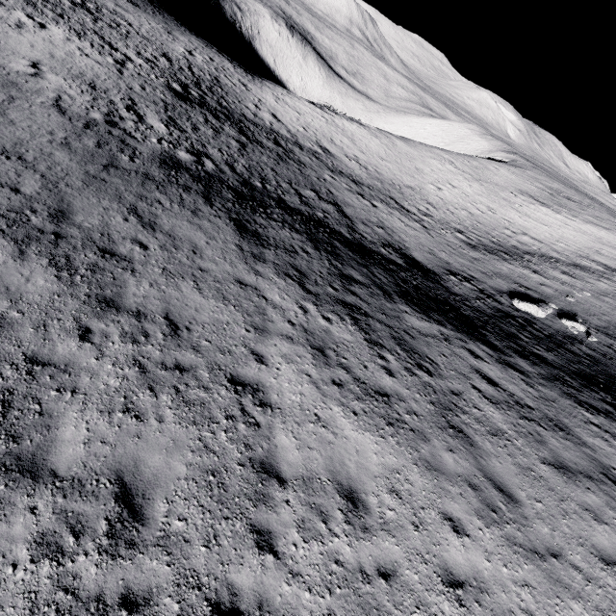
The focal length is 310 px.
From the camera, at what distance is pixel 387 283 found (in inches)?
586

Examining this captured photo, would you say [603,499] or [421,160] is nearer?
[603,499]

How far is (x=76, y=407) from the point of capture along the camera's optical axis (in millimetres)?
6043

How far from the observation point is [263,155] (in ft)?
75.7

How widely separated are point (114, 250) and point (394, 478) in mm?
10092

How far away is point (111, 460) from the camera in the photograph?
5594mm

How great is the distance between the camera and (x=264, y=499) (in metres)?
5.98

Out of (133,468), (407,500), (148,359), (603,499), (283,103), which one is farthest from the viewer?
(283,103)

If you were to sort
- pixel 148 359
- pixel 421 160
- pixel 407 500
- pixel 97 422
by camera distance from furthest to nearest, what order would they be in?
pixel 421 160 → pixel 148 359 → pixel 407 500 → pixel 97 422

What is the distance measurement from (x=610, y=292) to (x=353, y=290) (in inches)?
971

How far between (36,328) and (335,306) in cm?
856

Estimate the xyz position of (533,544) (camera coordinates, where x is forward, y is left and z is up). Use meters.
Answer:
(6.79, -4.98, -5.21)

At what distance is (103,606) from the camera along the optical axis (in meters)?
4.32

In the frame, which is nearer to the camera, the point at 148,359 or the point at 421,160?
the point at 148,359

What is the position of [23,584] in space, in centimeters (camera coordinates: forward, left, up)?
(423, 391, -380)

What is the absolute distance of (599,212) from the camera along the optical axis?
44656 mm

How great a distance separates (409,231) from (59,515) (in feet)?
79.4

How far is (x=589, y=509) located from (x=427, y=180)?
3657 centimetres

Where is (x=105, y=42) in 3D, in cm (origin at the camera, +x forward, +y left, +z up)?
(2372, 1560, 2042)

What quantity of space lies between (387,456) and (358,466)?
0.84 meters

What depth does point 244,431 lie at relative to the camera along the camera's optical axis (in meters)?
6.85

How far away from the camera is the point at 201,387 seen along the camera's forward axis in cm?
727
